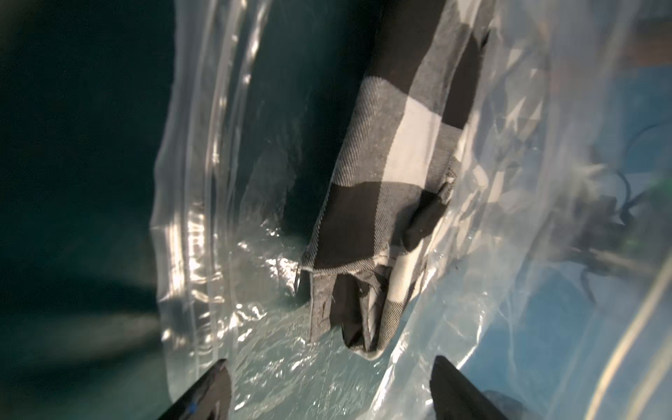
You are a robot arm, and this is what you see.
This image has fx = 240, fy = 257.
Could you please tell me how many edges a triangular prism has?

Nine edges

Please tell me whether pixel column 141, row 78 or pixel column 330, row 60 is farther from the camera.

Pixel column 330, row 60.

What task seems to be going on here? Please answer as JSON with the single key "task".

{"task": "handling a folded checked garment and a clear plastic bag, possibly packing or unpacking it"}

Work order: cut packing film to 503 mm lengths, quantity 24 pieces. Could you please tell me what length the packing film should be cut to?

The packing film should be cut to 503 mm lengths.

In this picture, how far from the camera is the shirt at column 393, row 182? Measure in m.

0.119 m.

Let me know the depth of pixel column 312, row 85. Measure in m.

0.098 m.

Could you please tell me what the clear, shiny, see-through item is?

A plastic bag

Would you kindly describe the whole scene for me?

A folded piece of black, grey and white checked fabric lies in or against a clear plastic bag, with dark gripper tips at the bottom edge. The left side is a dark green surface, while the right side is a blurry blue area seen partly through the plastic.

